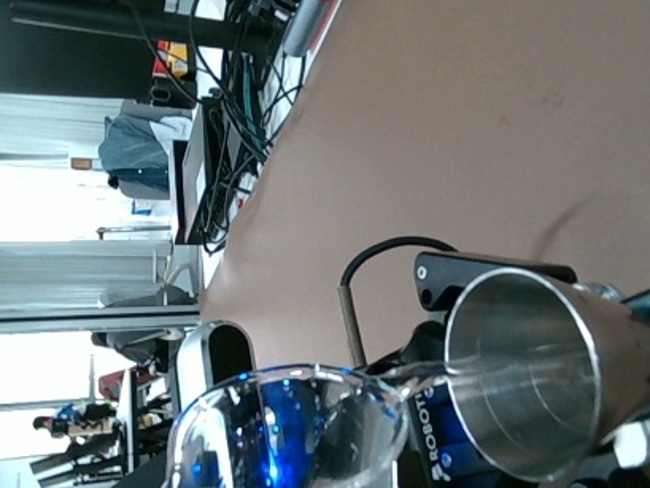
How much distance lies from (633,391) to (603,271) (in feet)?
0.51

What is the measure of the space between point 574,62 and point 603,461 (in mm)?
214

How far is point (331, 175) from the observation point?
0.63m

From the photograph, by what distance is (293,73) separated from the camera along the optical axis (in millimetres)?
782

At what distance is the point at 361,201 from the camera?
56.1cm

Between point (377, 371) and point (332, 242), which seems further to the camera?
point (332, 242)

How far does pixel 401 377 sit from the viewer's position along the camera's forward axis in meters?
0.21

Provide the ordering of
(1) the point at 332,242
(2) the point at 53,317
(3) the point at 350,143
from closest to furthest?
(3) the point at 350,143, (1) the point at 332,242, (2) the point at 53,317

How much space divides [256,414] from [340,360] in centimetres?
45.8

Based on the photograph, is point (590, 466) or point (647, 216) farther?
point (647, 216)

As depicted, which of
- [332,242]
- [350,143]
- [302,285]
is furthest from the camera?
[302,285]

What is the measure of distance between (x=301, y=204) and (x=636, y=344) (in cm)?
57.6

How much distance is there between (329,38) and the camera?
63.8cm

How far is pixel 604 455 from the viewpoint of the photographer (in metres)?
0.18

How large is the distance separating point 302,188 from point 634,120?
46.5 centimetres

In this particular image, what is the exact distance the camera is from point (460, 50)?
1.364 feet

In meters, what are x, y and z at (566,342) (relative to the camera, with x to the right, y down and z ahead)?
(0.073, 0.030, 0.183)

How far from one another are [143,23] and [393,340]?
0.56m

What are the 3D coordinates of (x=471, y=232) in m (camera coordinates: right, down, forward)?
(0.096, -0.007, 0.400)

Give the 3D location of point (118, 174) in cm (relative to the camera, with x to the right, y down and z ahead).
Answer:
(-86.5, -29.4, 261.8)

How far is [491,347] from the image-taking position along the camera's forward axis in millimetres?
194

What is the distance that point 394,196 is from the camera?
500 millimetres
